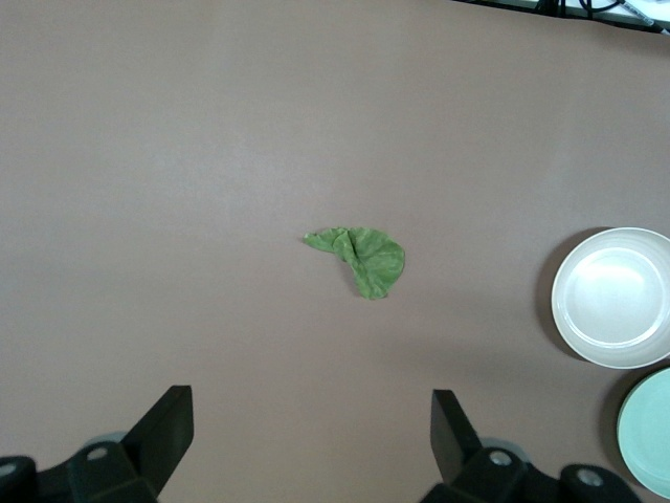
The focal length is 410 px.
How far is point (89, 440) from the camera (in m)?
0.639
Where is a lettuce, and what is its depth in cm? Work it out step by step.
Position in the image: (361, 259)
Endpoints: (334, 227), (394, 283)
Apparent size = √((394 − 334)² + (283 − 227)²) = 82 px
Physical size ≈ 12.0 cm
Depth = focal length × physical size ÷ apparent size = 410 × 12.0 ÷ 82 = 60.0 cm
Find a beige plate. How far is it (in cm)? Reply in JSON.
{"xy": [615, 299], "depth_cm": 57.7}
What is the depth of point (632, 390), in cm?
57.2
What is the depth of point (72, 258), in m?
0.626
